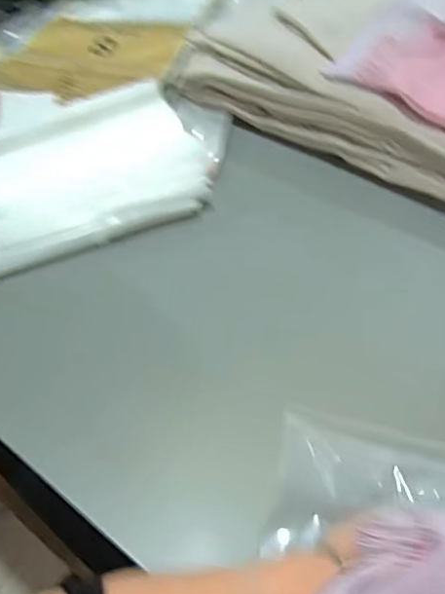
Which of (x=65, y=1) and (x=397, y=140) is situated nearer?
(x=397, y=140)

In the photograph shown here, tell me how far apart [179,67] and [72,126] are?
7.87 inches

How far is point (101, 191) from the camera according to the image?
57.6 cm

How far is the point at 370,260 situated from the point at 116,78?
1.430ft

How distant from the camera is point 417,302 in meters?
0.625

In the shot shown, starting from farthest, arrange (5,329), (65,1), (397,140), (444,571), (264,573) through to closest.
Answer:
(65,1)
(397,140)
(5,329)
(264,573)
(444,571)

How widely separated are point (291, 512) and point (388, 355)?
0.947 ft

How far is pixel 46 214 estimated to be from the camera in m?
0.558

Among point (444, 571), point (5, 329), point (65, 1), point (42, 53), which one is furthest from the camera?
point (65, 1)

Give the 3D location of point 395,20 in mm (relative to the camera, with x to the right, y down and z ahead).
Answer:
(206, -329, 644)

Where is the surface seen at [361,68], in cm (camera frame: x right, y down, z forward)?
(15.7, -25.8, 61.1)

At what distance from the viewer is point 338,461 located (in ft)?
1.355

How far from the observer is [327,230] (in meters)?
0.628

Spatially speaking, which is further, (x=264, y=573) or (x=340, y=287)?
(x=340, y=287)

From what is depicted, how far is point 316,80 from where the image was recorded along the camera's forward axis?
0.636 metres

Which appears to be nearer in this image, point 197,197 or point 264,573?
point 264,573

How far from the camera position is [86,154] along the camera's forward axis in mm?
608

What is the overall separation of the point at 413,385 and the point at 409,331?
0.063 metres

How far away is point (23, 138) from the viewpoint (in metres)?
0.632

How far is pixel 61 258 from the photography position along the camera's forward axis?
0.554 m

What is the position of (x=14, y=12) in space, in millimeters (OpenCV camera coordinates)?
(-347, -474, 898)

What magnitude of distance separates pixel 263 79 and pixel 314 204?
17.5 cm

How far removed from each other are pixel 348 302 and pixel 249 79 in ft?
0.985
